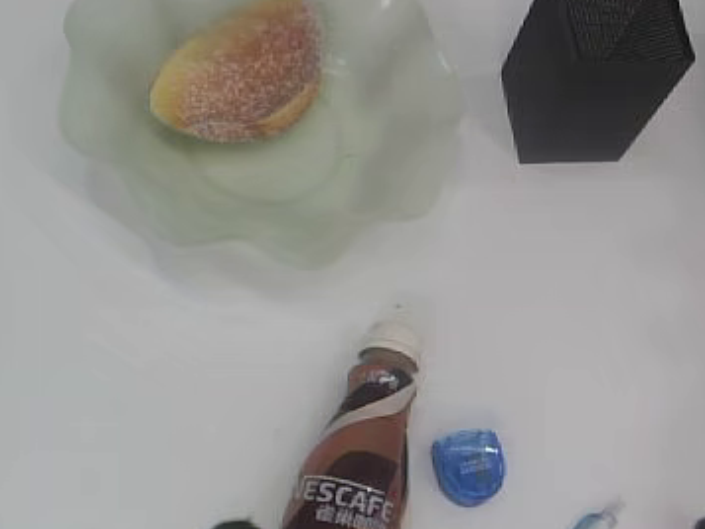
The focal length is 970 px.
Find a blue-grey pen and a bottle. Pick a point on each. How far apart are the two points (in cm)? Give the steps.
Blue-grey pen: pixel (593, 528), depth ≈ 53.5 cm
Bottle: pixel (344, 518), depth ≈ 45.4 cm
Offset in the image plane ≈ 12.9 cm
Depth offset = 53.5 - 45.4 = 8.1 cm
Straight-line distance = √(offset in the image plane² + depth offset²) = √(12.9² + 8.1²) = 15.2 cm
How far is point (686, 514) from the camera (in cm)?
56.0
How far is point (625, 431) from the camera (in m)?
0.569
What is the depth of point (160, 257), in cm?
54.0
